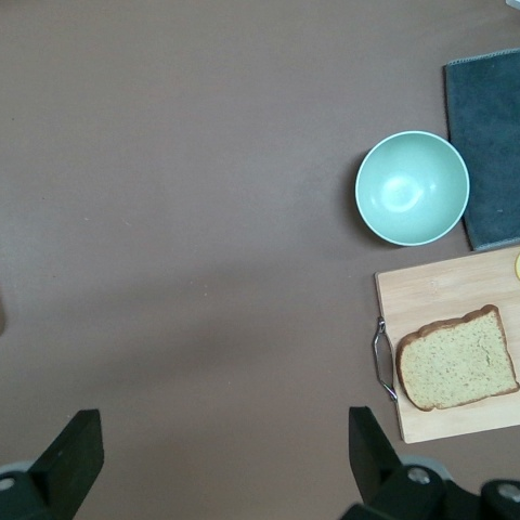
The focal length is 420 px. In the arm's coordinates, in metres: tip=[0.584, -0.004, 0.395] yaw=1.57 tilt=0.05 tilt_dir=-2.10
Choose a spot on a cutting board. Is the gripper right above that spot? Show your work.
Cutting board: at (420, 295)
Going straight down, the gripper lands at: (257, 280)
Gap right in the picture ≈ 0.213 m
Gap up in the picture ≈ -0.021 m
Picture right, in the arm's axes = (cos(yaw), sin(yaw)) = (cos(1.57), sin(1.57)) = (0.001, 1.000)
Picture up, in the arm's axes = (-sin(yaw), cos(yaw)) = (-1.000, 0.001)
Move = gap right × picture right + gap up × picture up = 0.213 × (0.001, 1.000) + (-0.021) × (-1.000, 0.001) = (0.021, 0.213) m
New position = tip + move = (0.584, -0.004) + (0.021, 0.213) = (0.605, 0.209) m
Length of the move = √(0.021² + 0.213²) = 0.214 m
Lined up (within 0.02 m)? 0.214 ≥ 0.02, so no
